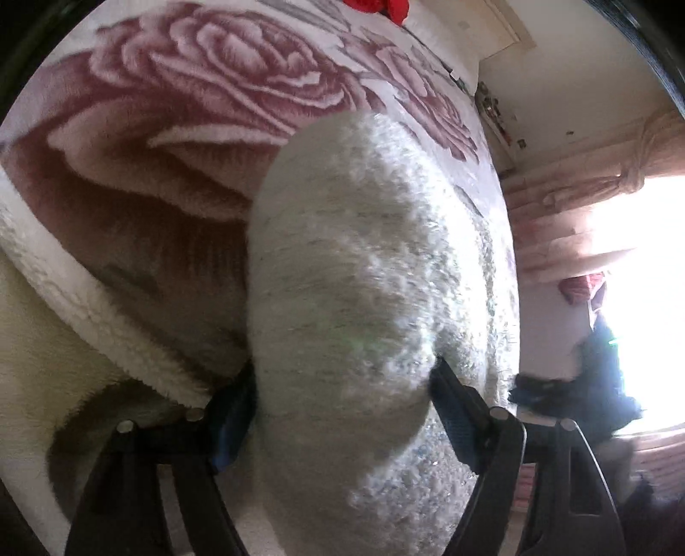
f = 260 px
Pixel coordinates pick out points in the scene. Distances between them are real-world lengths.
How far is the spot at (420, 374) to the spot at (281, 203)? Tell me briefly.
My estimate is 10.2 cm.
The spot at (420, 374) closer than 24 cm to the lens?
yes
Looking at this photo, is the spot at (555, 328) or the spot at (272, 387) farther from where the picture was taken? Tell me briefly.
The spot at (555, 328) is further.
Let me know the depth of the spot at (376, 356). Tell me briefly.
Its depth is about 10.2 cm.
Is the spot at (306, 87) set back farther from the camera than the spot at (281, 203)?
yes
